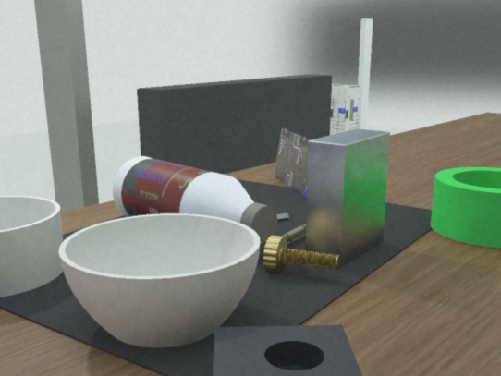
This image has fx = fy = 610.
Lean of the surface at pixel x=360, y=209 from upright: 0 degrees
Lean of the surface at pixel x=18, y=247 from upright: 1 degree
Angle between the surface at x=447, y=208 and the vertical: 0 degrees
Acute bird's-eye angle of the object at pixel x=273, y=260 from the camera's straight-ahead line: 68 degrees
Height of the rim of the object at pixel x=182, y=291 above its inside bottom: 5cm
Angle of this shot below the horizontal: 14 degrees
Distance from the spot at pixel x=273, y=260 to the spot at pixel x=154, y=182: 15cm
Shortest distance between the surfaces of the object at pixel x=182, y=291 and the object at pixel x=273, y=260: 4cm
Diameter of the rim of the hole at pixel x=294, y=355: 3cm
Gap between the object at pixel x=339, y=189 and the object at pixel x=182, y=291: 9cm
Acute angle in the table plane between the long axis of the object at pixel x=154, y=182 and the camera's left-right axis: 46 degrees
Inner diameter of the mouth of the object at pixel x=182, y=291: 11cm
